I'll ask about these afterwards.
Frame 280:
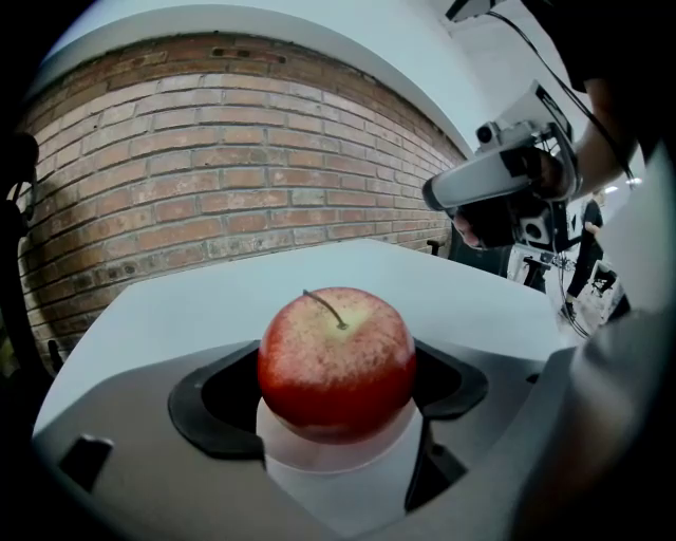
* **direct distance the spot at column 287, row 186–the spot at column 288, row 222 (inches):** 4
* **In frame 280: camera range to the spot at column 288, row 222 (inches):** 17
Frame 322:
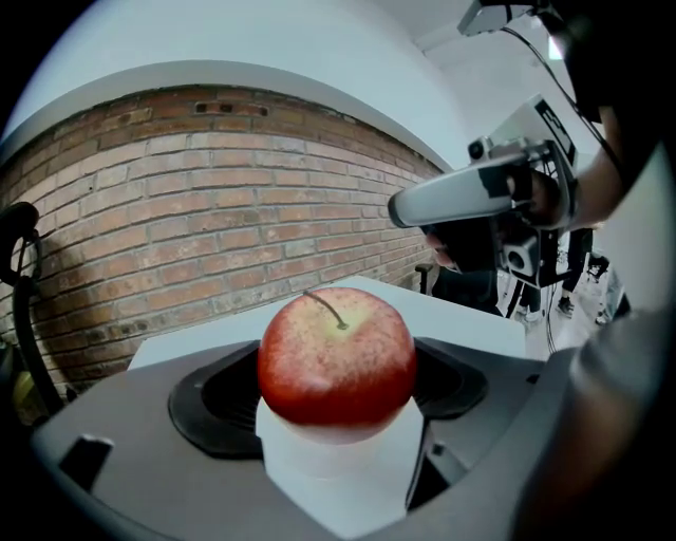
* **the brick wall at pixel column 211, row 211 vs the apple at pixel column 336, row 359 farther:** brick wall
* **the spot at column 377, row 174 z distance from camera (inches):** 27
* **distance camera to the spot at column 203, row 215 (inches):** 13
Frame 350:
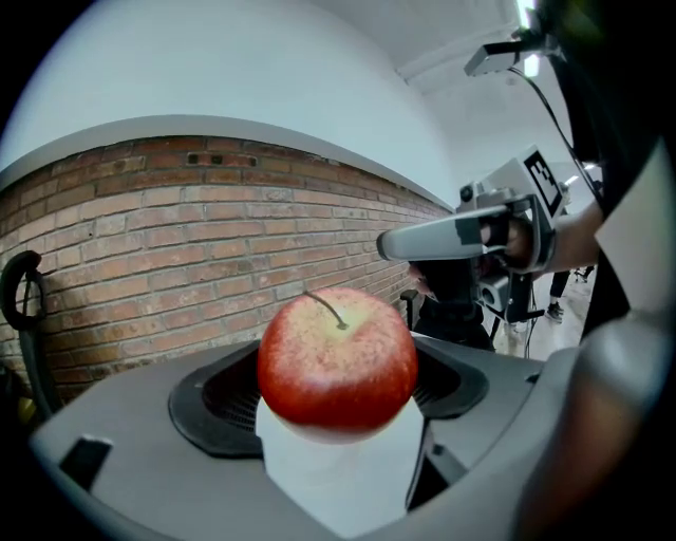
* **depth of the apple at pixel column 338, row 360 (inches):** 2
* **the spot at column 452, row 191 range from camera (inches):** 70
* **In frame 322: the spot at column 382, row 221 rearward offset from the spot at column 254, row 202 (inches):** 14
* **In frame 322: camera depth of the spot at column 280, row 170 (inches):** 17
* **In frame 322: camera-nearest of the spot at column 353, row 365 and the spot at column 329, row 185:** spot at column 353, row 365
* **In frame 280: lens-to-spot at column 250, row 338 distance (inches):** 6
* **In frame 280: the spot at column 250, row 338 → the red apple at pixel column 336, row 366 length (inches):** 5
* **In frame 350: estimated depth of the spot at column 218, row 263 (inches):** 16
